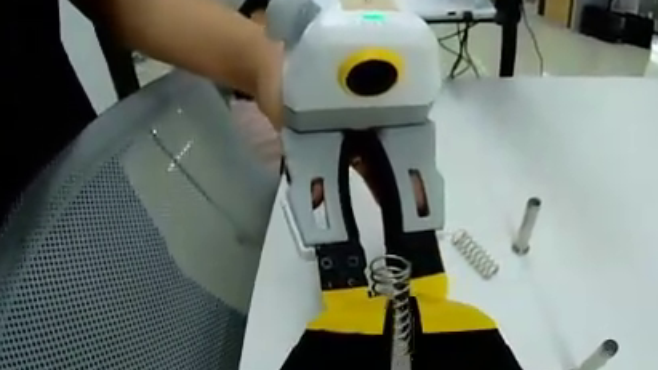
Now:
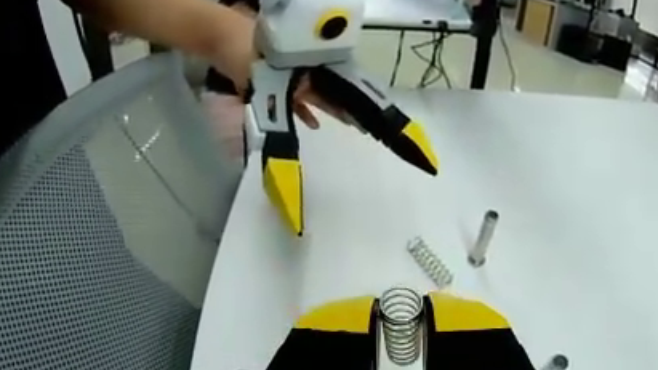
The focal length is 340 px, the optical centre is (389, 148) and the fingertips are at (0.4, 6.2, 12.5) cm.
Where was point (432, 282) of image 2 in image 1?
[477, 273]
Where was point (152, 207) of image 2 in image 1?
[191, 215]
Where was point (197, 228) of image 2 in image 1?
[237, 235]
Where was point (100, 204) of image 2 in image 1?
[137, 215]
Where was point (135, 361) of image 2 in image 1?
[180, 369]
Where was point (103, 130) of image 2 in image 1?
[136, 143]
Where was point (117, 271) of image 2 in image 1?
[159, 281]
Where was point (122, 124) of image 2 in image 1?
[154, 136]
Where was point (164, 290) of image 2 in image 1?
[207, 297]
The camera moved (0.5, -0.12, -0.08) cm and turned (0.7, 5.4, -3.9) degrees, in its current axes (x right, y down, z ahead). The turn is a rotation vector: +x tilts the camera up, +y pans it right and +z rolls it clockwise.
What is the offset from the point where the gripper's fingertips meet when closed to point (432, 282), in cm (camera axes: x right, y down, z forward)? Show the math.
Same point in image 1: (477, 273)
Lens distortion: small
With the camera's turn undone = (477, 273) rotated by (-0.7, -5.4, 3.9) degrees = (435, 280)
Parallax in x = 435 - 432 = 3 px, too small to triangulate
Depth by eye: about 27.0 cm
Right of the camera: about 3.6 cm
Down from the camera: about 11.3 cm
From the fingertips = (right, down, depth) - fingertips = (3.6, 11.3, 27.0) - (0.4, 6.2, 12.5) = (3.2, 5.1, 14.5) cm
Is that point where the fingertips would close? no
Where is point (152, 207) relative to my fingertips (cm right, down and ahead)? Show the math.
Same point in image 1: (191, 215)
Lens distortion: too large to triangulate
Depth by eye: about 23.3 cm
Right of the camera: about -20.0 cm
Down from the camera: about 5.0 cm
From the fingertips = (right, down, depth) - fingertips = (-20.0, 5.0, 23.3) - (0.4, 6.2, 12.5) = (-20.4, -1.2, 10.8) cm
Is that point where the fingertips would close? no
